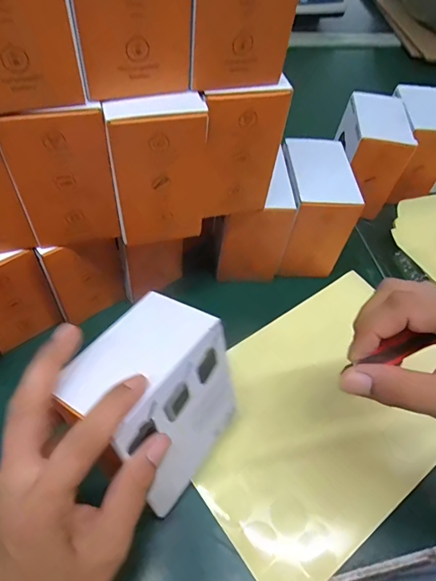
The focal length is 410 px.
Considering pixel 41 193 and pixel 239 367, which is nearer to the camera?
pixel 41 193

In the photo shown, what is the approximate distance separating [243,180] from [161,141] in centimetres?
9.1

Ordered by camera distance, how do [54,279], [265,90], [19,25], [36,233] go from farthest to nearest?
[54,279] > [36,233] > [265,90] > [19,25]

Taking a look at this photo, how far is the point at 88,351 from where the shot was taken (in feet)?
0.85

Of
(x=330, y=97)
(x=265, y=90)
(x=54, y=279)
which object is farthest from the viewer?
(x=330, y=97)

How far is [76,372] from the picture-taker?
250mm

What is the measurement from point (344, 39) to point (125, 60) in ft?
2.69

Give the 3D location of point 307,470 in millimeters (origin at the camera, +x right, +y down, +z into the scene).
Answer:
(77, 155, 355)

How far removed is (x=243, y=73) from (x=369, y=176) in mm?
284

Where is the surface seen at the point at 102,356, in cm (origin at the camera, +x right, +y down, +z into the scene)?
(-7.2, 4.2, 25.7)

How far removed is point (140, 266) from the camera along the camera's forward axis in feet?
1.28

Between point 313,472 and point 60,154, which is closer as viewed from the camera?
point 60,154

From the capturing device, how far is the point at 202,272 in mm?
456

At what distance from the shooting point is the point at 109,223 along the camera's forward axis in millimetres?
314

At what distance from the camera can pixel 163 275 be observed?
1.387 feet

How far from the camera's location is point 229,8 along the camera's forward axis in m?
0.23

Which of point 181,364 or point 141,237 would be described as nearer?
point 181,364

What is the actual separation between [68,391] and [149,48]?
0.20 metres

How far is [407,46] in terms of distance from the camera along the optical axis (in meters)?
0.83

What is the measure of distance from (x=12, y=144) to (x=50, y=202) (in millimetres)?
48

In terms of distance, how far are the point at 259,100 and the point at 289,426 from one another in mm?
269

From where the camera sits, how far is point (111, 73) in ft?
0.77

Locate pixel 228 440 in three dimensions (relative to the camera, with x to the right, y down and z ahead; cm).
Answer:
(0.9, 13.2, 36.1)
